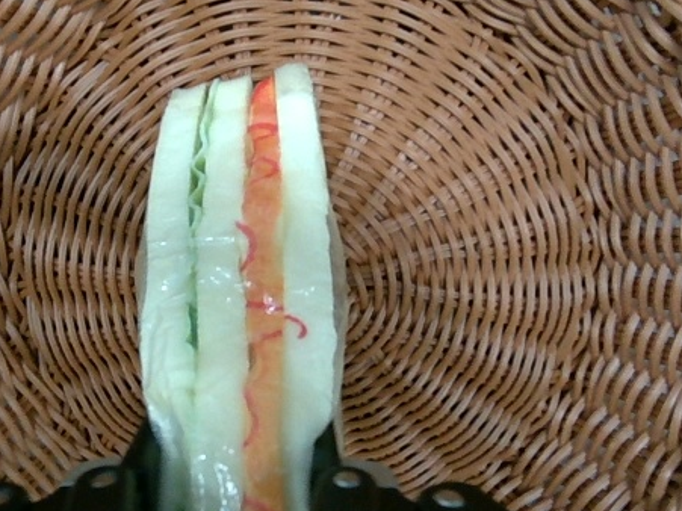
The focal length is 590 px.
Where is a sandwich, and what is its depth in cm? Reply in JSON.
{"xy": [244, 328], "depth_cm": 13.6}
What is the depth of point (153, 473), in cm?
13.0
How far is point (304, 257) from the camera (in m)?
0.14
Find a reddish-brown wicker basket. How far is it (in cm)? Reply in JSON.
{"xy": [525, 253], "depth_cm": 20.4}
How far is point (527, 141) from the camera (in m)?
0.20
